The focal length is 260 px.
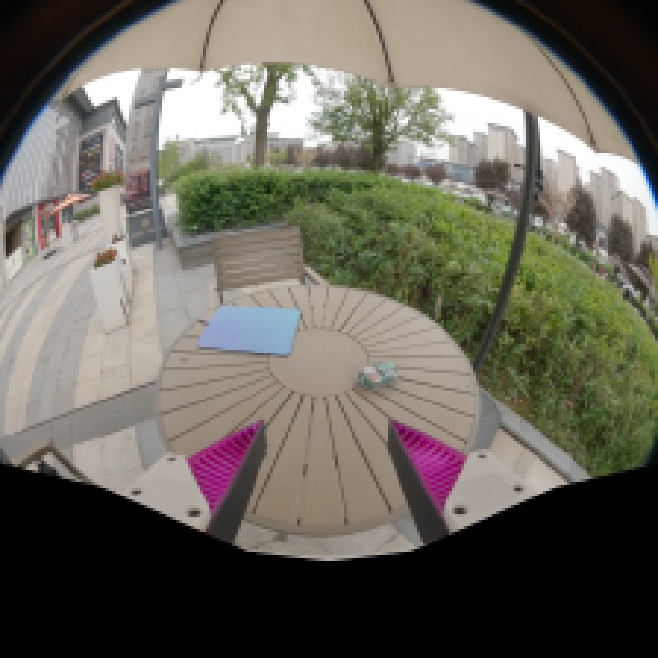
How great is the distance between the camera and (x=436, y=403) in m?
0.517

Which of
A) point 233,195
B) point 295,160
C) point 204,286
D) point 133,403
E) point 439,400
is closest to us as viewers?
point 439,400

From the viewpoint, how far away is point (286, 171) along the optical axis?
346.4cm

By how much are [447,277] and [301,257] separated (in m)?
1.178

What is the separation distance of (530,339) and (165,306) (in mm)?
3097

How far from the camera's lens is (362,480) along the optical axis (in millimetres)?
375

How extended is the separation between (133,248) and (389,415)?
575.9 centimetres

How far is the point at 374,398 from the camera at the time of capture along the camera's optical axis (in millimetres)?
529

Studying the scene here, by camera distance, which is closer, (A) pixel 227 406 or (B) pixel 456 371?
(A) pixel 227 406

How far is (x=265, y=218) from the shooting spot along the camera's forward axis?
351.5cm

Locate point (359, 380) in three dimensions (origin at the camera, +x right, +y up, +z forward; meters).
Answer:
(0.068, -0.117, 0.563)

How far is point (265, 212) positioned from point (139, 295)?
213.6cm

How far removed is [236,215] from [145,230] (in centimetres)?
258.7

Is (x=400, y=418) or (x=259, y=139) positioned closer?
(x=400, y=418)

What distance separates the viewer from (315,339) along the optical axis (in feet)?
2.248

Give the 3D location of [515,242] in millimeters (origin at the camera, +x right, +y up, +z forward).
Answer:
(727, 334, 762)

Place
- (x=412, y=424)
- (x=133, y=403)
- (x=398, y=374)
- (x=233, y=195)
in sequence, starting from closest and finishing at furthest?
1. (x=412, y=424)
2. (x=398, y=374)
3. (x=133, y=403)
4. (x=233, y=195)

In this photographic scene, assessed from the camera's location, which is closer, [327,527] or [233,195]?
[327,527]

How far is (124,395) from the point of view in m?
1.269

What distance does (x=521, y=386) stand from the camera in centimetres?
124.1

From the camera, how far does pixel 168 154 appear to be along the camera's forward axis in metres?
3.638

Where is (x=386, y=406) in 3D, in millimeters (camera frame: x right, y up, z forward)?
(119, -165, 512)

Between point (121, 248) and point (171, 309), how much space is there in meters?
1.278
